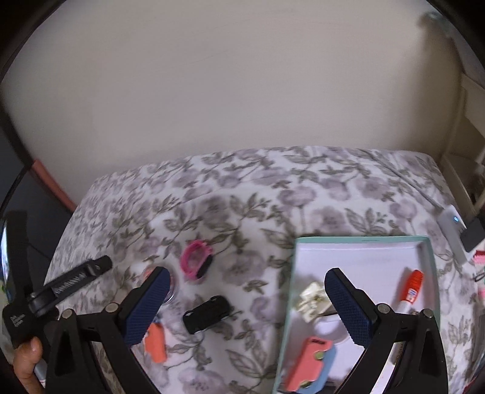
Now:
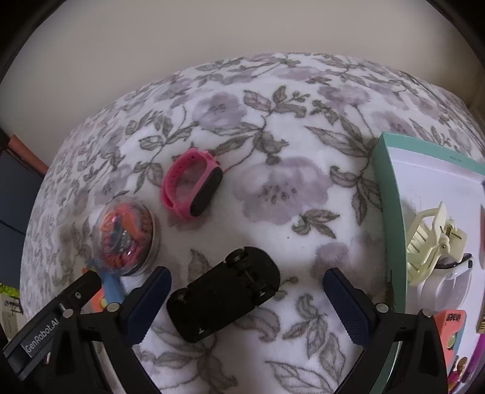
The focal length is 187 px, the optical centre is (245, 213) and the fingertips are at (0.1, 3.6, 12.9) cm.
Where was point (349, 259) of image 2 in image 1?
[270, 305]
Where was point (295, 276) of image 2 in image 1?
[242, 310]
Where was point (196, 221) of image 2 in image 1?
[199, 280]
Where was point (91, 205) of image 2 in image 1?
[130, 257]
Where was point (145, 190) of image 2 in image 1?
[170, 258]
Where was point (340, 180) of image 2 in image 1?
[273, 264]
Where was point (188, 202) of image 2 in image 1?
[195, 271]
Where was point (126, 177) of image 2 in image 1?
[156, 246]
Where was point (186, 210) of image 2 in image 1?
[194, 275]
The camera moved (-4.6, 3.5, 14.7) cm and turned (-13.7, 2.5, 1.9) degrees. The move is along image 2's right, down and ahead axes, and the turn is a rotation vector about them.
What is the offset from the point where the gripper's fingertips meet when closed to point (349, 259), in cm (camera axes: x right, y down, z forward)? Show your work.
Same point in image 1: (270, 305)
Lens distortion: too large to triangulate
Depth by eye ≈ 11.2 cm
Right of the camera ≈ 7.2 cm
Down from the camera ≈ 3.2 cm
Offset = (right, down, depth) - fingertips = (7.2, 3.2, 11.2) - (0.1, 3.6, 12.9) = (7.1, -0.4, -1.7) cm
Between the fingers? no
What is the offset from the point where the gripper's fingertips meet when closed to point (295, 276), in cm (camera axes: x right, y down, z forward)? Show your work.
Same point in image 1: (242, 310)
Lens distortion: too large to triangulate
Depth by eye ≈ 11.6 cm
Right of the camera ≈ 3.3 cm
Down from the camera ≈ 4.2 cm
Offset = (right, down, depth) - fingertips = (3.3, 4.2, 11.6) - (0.1, 3.6, 12.9) = (3.2, 0.6, -1.3) cm
Between the fingers? maybe
